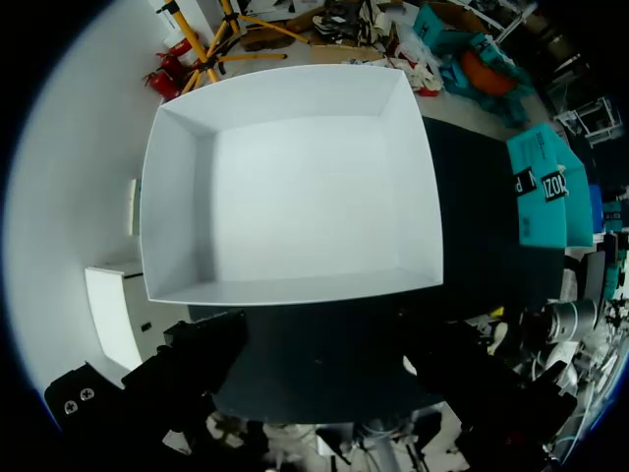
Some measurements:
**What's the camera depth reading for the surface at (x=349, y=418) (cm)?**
34.9 cm

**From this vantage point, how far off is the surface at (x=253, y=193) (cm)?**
33.9 cm

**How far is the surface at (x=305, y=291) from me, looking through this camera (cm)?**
24.9 cm

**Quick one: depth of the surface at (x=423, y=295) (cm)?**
34.6 cm

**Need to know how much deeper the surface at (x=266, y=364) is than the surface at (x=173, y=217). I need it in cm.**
7.3 cm

